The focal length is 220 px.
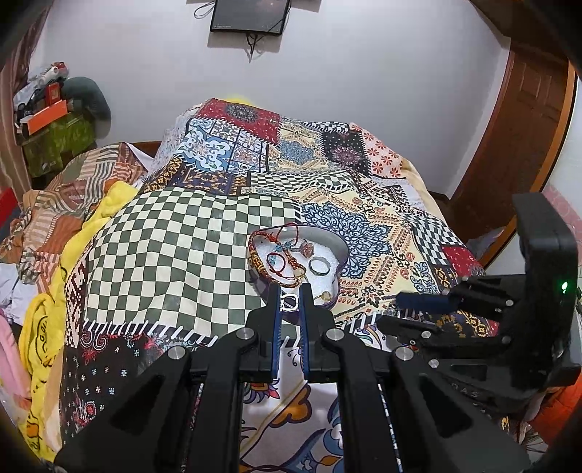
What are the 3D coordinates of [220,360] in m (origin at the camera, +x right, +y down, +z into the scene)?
(-0.024, 0.042, 0.064)

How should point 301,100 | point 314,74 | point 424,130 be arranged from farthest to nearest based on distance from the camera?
1. point 424,130
2. point 301,100
3. point 314,74

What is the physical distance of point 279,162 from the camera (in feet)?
1.71

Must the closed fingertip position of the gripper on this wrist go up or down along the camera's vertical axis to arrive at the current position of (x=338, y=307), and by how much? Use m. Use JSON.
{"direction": "down", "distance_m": 0.035}

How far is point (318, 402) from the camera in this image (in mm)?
123

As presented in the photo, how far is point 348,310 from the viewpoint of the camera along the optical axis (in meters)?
0.19

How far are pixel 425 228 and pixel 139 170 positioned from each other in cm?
90.3

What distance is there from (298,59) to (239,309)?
1.36m

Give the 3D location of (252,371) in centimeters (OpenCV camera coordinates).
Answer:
(-1.3, 4.6, 6.5)

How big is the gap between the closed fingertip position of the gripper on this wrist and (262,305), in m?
0.08

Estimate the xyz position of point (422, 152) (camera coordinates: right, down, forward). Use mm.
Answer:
(1098, -679, 1548)

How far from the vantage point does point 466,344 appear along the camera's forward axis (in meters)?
0.10

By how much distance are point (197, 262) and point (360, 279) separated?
16.7cm

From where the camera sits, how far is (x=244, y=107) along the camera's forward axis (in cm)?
62.9

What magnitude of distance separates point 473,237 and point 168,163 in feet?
6.87

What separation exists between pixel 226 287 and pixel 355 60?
1458mm

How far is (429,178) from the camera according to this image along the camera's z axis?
69.08 inches

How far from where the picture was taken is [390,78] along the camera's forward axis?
110.8 cm

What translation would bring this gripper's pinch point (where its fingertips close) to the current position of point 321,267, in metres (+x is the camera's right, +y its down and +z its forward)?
(0.029, -0.003, 0.082)

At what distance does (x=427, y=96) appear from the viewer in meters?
1.19

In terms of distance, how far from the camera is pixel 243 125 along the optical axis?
0.53 metres

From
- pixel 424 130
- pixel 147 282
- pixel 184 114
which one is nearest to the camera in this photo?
pixel 147 282

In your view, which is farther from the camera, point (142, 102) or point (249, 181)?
point (142, 102)

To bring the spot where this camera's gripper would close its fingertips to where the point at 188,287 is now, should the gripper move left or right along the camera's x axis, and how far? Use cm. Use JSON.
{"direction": "left", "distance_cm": 9.1}

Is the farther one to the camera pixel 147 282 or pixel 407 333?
pixel 147 282

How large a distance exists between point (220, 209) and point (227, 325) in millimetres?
133

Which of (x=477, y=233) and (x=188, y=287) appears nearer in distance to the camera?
(x=188, y=287)
